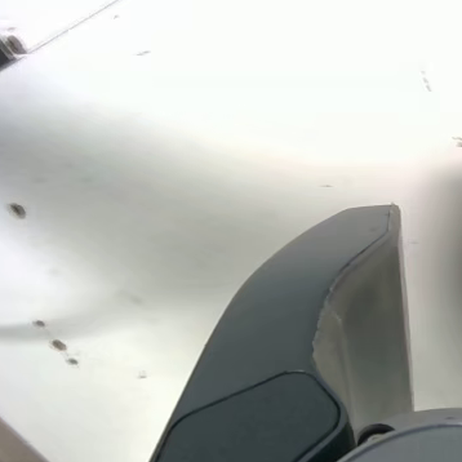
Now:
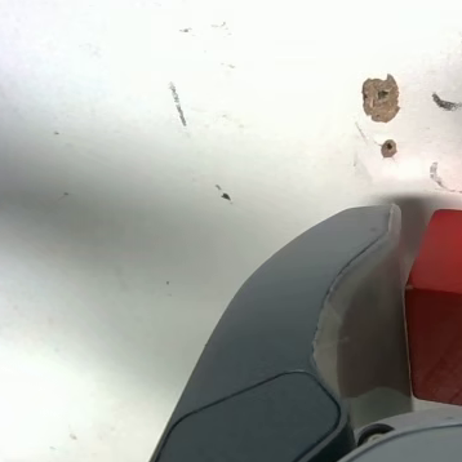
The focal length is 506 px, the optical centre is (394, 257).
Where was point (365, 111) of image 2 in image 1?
out of view
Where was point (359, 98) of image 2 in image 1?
out of view
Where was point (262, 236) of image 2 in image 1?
out of view
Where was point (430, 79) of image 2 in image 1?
out of view
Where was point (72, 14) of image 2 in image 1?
[334, 26]
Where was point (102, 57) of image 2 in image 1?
[357, 54]
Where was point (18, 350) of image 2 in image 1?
hidden
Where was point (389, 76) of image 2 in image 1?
out of view
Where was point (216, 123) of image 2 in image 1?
[454, 80]
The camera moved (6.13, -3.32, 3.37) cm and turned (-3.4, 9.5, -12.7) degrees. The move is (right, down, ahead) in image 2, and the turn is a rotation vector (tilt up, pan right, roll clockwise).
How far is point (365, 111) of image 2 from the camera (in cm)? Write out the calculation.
In image 1: out of view, so can't triangulate
Estimated depth ≈ 14.1 cm
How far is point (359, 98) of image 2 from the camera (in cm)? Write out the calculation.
In image 1: out of view, so can't triangulate
Estimated depth ≈ 13.9 cm
